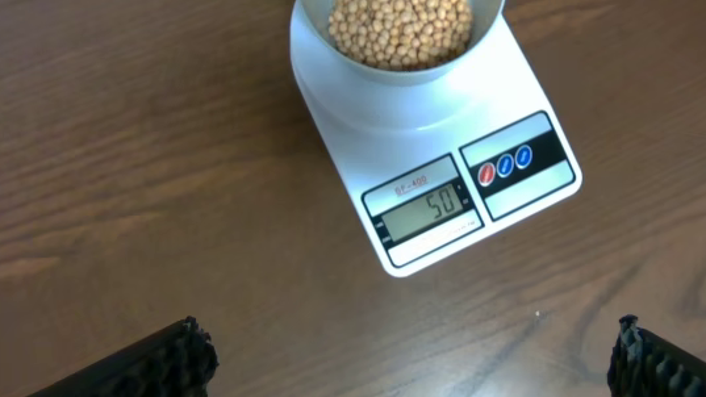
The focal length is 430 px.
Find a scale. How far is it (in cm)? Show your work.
Position in the image: (451, 151)
Edges: (329, 150), (525, 58)
Size in the image = sqrt((525 - 329)^2 + (150 - 58)^2) = 217 px
Actual size ≈ 15.1 cm
Distance = focal length * actual size / size in the image = 430 * 15.1 / 217 = 29.9 cm
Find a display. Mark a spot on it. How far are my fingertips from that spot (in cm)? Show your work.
Where the fingertips would meet: at (410, 351), depth ≈ 9.5 cm
Display: at (435, 207), depth ≈ 28.6 cm
Forward = object depth - fingertip depth = 28.6 - 9.5 = 19.1 cm
Right of the fingertips ≈ 1.5 cm
Down from the fingertips ≈ -3.0 cm
Straight-line distance = sqrt(forward^2 + right^2 + down^2) = sqrt(19.1^2 + 1.5^2 + (-3.0)^2) = 19.4 cm
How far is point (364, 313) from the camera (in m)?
0.291
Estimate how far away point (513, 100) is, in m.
0.295
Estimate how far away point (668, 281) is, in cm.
30.4
